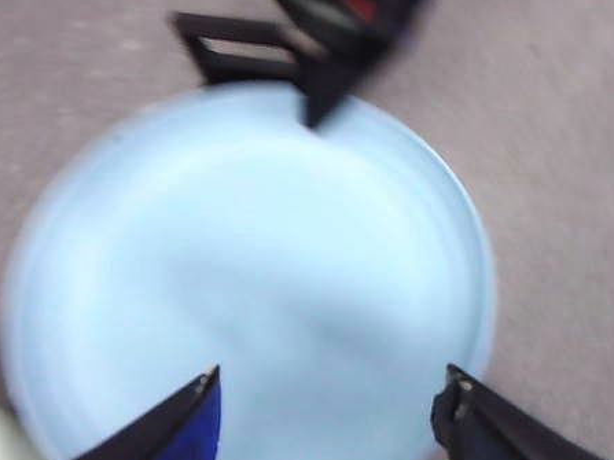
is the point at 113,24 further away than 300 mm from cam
Yes
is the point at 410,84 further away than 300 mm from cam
Yes
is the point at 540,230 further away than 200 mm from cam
Yes
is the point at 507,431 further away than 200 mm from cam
No
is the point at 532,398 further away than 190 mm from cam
Yes
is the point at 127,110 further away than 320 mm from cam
Yes
